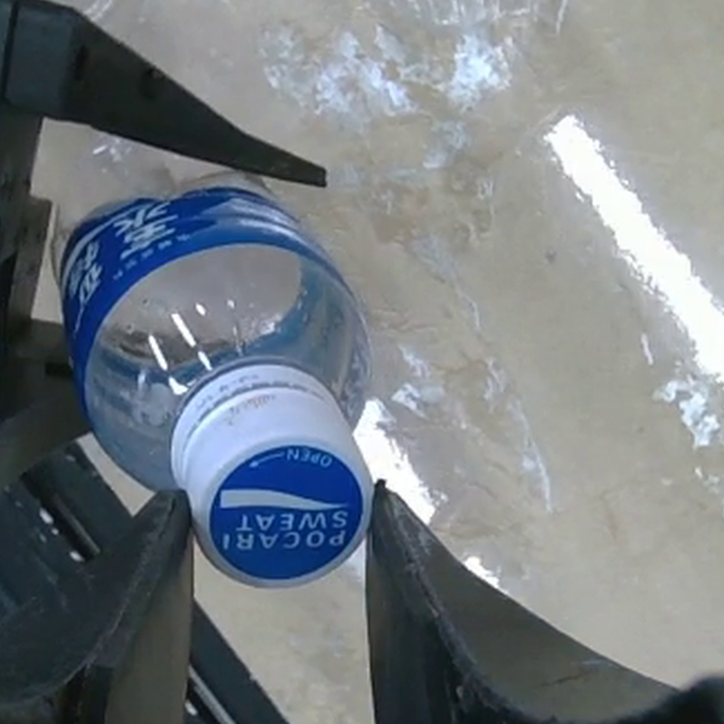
Between the label near (288,511) and the labelled bottle near (206,304), which one is actually smaller?
label

Is the width of the white-sided bottle cap near (268,466) under 0.5 inches?
No

Which vertical direction in the image is the label near (288,511) from the labelled bottle near (206,304)? Answer up or down.
down

Which lateral direction should the labelled bottle near (206,304) be displaced in so that it is horizontally centred in the frame, the camera remaining stationary?
right

With respect to the white-sided bottle cap near (268,466), does the labelled bottle near (206,304) appear down or up in the frame?
up

